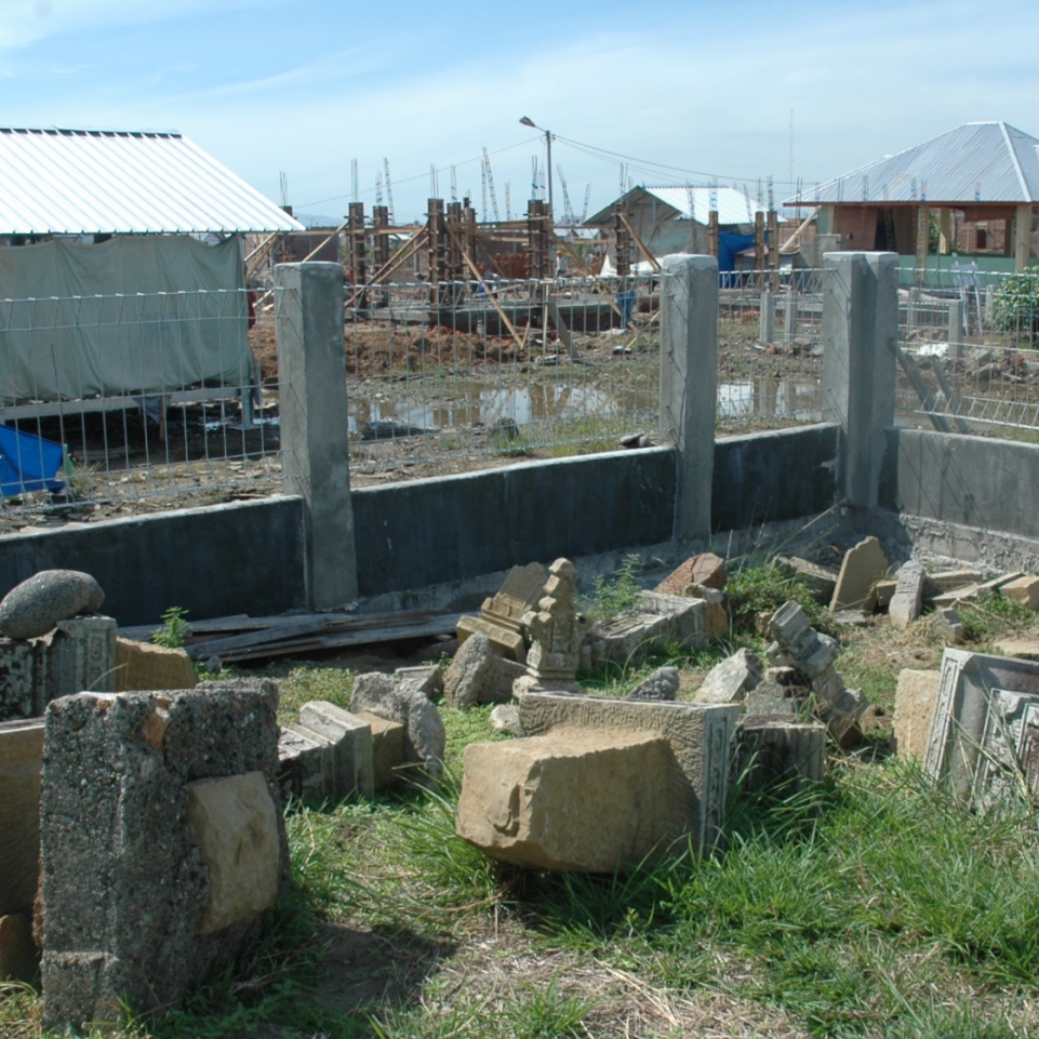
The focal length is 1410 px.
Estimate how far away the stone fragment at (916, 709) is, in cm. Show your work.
Edge pixels: (919, 669), (909, 757)
True size ≈ 35.8 cm
Size in the image = √((919 − 909)² + (757 − 669)²) = 89 px
Depth = focal length × true size ÷ size in the image = 1410 × 35.8 ÷ 89 = 567.2 cm
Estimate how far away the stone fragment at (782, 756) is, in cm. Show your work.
Edge pixels: (737, 750), (825, 750)
True size ≈ 31.5 cm
Size in the image = 825 − 737 = 88 px
Depth = focal length × true size ÷ size in the image = 1410 × 31.5 ÷ 88 = 504.7 cm
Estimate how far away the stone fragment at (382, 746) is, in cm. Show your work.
Edge pixels: (361, 711), (381, 789)
True size ≈ 31.4 cm
Size in the image = √((381 − 361)² + (789 − 711)²) = 81 px
Depth = focal length × true size ÷ size in the image = 1410 × 31.4 ÷ 81 = 546.6 cm
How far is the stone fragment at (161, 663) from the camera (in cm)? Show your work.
Edge pixels: (114, 670), (195, 670)
True size ≈ 33.4 cm
Size in the image = 195 − 114 = 81 px
Depth = focal length × true size ÷ size in the image = 1410 × 33.4 ÷ 81 = 581.4 cm
